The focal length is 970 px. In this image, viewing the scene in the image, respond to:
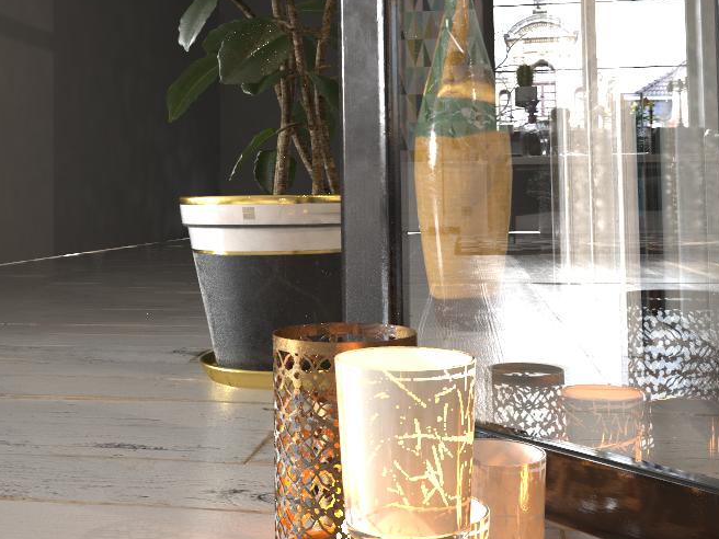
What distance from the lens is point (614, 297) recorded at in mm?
810

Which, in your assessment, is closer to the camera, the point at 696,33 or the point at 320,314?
the point at 696,33

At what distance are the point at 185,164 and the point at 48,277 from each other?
364 cm

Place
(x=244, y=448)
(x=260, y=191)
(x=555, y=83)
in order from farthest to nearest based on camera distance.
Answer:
(x=260, y=191) > (x=244, y=448) > (x=555, y=83)

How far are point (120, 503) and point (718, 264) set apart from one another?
23.0 inches

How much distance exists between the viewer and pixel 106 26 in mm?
5637

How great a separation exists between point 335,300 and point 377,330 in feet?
2.35

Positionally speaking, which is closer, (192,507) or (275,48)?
(192,507)

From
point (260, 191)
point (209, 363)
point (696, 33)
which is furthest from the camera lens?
point (260, 191)

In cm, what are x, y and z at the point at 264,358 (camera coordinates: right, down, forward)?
(-15, 14, 151)

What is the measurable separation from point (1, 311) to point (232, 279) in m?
1.31

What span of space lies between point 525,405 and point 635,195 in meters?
0.22

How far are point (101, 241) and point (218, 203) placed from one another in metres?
4.37

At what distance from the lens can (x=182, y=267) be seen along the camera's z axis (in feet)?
13.6

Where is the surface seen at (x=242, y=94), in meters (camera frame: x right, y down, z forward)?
(-0.99, -1.48, 8.12)

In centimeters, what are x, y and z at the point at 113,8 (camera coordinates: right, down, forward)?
(-151, -159, 573)

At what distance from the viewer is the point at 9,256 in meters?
4.53

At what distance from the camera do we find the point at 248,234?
1463 mm

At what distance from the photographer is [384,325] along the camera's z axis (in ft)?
2.60

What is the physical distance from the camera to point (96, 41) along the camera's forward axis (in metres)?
5.49

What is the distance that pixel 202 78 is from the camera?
1.70 m

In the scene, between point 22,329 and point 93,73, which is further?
point 93,73

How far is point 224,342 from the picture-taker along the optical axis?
1545mm
